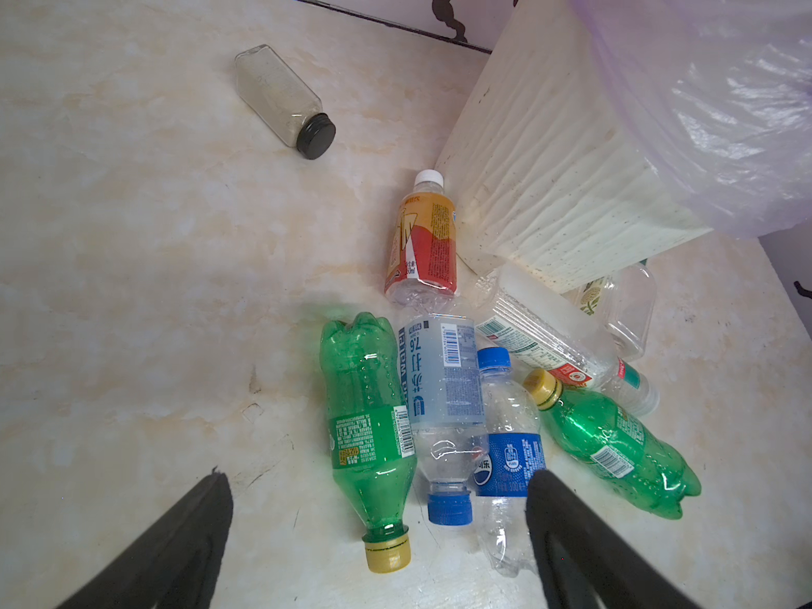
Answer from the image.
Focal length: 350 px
To grasp the black lid, the jaws have to slide left.
Ignoring sideways offset, the yellow cap at (388, 555) is ahead of the fingertips along the gripper's pointing direction by 6.5 centimetres.
I need to move sideways to line up with the yellow cap at (388, 555), and the move is 0.9 centimetres to the right.
The gripper-frame vertical offset from the gripper line to the black lid comes out to 6.9 centimetres up.
